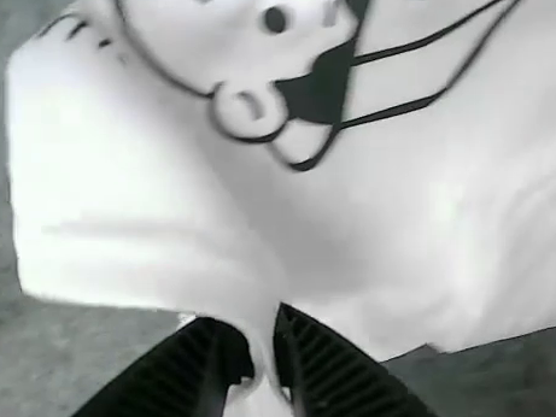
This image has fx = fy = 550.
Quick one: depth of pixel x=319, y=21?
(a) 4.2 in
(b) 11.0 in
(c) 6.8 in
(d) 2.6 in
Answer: (c) 6.8 in
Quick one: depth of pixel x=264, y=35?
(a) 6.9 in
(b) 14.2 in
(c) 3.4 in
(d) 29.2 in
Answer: (a) 6.9 in
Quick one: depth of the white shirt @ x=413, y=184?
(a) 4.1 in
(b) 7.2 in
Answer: (b) 7.2 in
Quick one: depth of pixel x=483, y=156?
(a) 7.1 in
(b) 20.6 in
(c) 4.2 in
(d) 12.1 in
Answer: (a) 7.1 in
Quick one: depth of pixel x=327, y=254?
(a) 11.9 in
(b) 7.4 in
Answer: (b) 7.4 in
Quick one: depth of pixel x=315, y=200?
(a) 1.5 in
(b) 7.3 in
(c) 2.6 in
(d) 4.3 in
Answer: (b) 7.3 in
